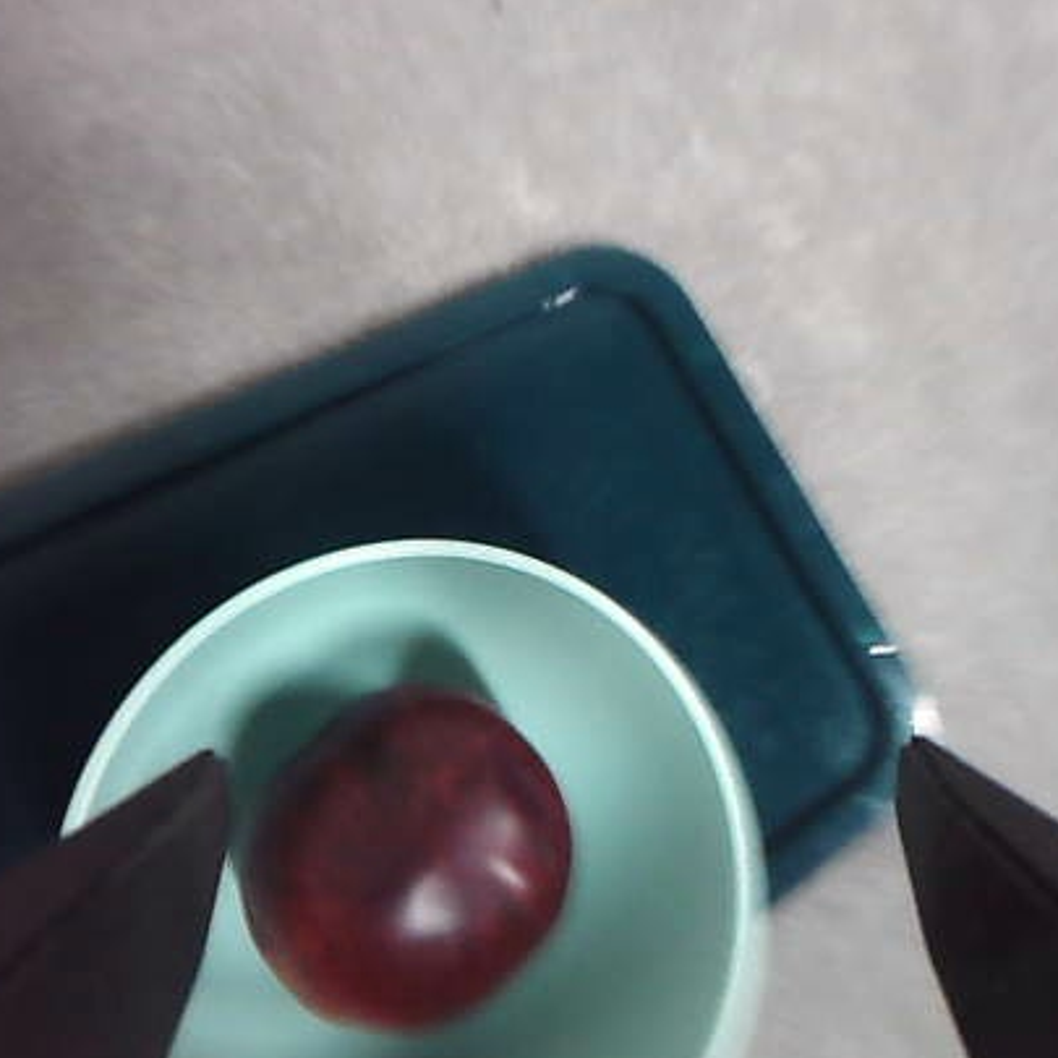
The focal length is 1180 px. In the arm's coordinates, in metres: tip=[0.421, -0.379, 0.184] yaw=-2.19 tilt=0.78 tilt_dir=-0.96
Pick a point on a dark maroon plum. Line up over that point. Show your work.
Dark maroon plum: at (408, 855)
Spot straight below the gripper: (399, 848)
Gap right in the picture ≈ 0.002 m
Gap up in the picture ≈ -0.001 m
Picture right, in the arm's axes = (cos(yaw), sin(yaw)) = (cos(-2.19), sin(-2.19)) = (-0.580, -0.814)
Picture up, in the arm's axes = (-sin(yaw), cos(yaw)) = (0.814, -0.580)
Move = gap right * picture right + gap up * picture up = 0.002 * (-0.580, -0.814) + (-0.001) * (0.814, -0.580) = (-0.002, -0.001) m
Goal = tip + move = (0.421, -0.379) + (-0.002, -0.001) = (0.419, -0.380) m
Length of the move = sqrt((-0.002)^2 + (-0.001)^2) = 0.002 m
Lined up before the move (within 0.02 m)? 0.002 < 0.02, so yes
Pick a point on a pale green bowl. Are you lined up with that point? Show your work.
Pale green bowl: at (683, 727)
Spot straight below the gripper: (399, 848)
Gap right in the picture ≈ 0.053 m
Gap up in the picture ≈ 0.023 m
Picture right, in the arm's axes = (cos(yaw), sin(yaw)) = (cos(-2.19), sin(-2.19)) = (-0.580, -0.814)
Picture up, in the arm's axes = (-sin(yaw), cos(yaw)) = (0.814, -0.580)
Move = gap right * picture right + gap up * picture up = 0.053 * (-0.580, -0.814) + 0.023 * (0.814, -0.580) = (-0.012, -0.056) m
Goal = tip + move = (0.421, -0.379) + (-0.012, -0.056) = (0.409, -0.435) m
Length of the move = sqrt((-0.012)^2 + (-0.056)^2) = 0.057 m
Lined up (within 0.02 m)? 0.057 >= 0.02, so no
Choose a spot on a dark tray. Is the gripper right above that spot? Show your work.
Dark tray: at (625, 437)
Spot straight below the gripper: (399, 848)
Gap right in the picture ≈ 0.061 m
Gap up in the picture ≈ 0.105 m
Picture right, in the arm's axes = (cos(yaw), sin(yaw)) = (cos(-2.19), sin(-2.19)) = (-0.580, -0.814)
Picture up, in the arm's axes = (-sin(yaw), cos(yaw)) = (0.814, -0.580)
Move = gap right * picture right + gap up * picture up = 0.061 * (-0.580, -0.814) + 0.105 * (0.814, -0.580) = (0.050, -0.111) m
Goal = tip + move = (0.421, -0.379) + (0.050, -0.111) = (0.471, -0.490) m
Length of the move = sqrt(0.050^2 + (-0.111)^2) = 0.122 m
Lined up (within 0.02 m)? 0.122 >= 0.02, so no
